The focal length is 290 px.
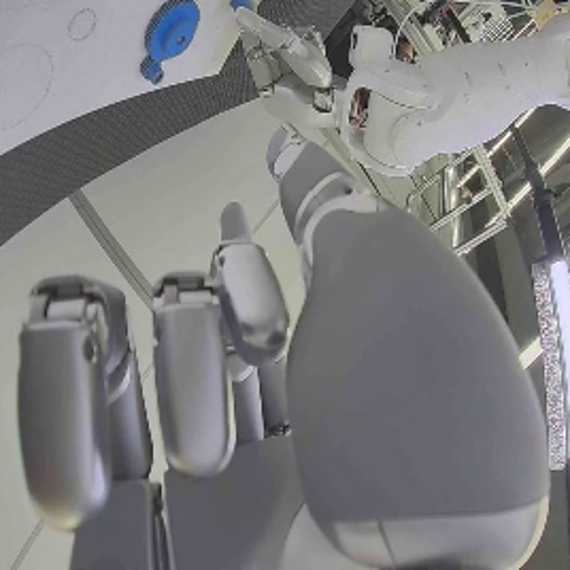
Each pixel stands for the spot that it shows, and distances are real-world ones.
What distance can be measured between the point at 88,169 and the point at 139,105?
94 mm

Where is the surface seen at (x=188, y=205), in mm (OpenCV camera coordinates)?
(-405, -261, 1147)

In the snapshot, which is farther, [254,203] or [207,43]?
[254,203]

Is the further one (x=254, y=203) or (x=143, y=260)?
(x=254, y=203)

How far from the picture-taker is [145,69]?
24.9 cm

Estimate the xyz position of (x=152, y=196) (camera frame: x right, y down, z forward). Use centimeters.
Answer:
(-53.7, -27.6, 107.1)

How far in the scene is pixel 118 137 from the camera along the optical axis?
0.324 meters

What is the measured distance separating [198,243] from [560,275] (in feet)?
3.953

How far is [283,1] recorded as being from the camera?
0.360m

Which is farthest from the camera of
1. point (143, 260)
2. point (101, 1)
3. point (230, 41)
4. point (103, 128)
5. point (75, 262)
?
point (143, 260)

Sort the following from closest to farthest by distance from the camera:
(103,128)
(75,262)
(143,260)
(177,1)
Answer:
(177,1), (103,128), (75,262), (143,260)

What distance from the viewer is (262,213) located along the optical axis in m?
1.310

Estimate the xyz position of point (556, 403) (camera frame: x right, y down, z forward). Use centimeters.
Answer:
(53.2, 20.0, 39.6)

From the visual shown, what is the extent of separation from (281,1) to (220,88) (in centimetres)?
16.2

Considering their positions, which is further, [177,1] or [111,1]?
[177,1]

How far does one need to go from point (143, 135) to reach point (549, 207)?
33.31 inches

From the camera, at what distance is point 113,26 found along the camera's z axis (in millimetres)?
182

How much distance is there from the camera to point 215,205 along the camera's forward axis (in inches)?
47.12

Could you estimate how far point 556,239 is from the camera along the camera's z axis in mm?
467

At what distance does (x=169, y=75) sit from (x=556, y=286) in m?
0.776

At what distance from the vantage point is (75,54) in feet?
0.559

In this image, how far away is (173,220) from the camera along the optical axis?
3.659 feet

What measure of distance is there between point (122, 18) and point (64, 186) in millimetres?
192
